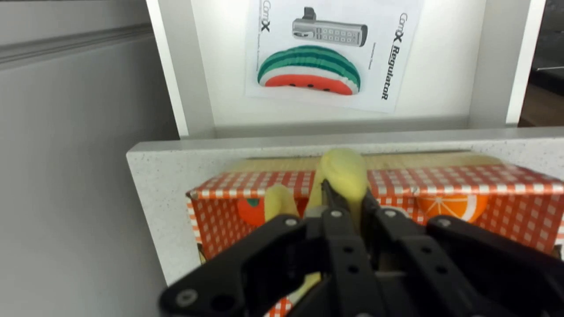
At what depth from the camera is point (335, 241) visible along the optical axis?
102mm

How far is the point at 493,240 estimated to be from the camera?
0.11m

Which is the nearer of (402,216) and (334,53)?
(402,216)

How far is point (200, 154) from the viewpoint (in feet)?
1.11

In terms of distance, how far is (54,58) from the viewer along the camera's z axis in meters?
0.36

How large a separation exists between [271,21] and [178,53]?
12.8 centimetres

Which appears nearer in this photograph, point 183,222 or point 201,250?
point 201,250

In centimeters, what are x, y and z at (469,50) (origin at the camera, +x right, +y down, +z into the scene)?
(24.1, -14.0, 41.7)

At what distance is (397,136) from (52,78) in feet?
1.23

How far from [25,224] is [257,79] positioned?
304 millimetres

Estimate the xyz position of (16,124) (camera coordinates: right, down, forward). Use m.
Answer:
(-0.258, -0.033, 0.312)

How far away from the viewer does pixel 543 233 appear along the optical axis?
230mm

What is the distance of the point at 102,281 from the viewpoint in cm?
42.1

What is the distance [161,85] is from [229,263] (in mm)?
539

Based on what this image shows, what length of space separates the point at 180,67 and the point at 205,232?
0.23 meters

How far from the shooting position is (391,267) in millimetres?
110

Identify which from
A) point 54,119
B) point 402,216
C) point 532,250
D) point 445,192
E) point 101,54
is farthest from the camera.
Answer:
point 101,54

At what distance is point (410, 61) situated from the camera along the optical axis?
0.43 m

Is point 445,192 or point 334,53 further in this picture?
point 334,53

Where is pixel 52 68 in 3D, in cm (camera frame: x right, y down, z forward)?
(-25.2, -9.9, 35.5)

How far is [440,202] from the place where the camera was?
0.914ft

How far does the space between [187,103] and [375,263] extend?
1.129 ft

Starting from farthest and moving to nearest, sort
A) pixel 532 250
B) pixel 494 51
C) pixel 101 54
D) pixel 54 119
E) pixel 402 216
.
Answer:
pixel 101 54
pixel 494 51
pixel 54 119
pixel 402 216
pixel 532 250
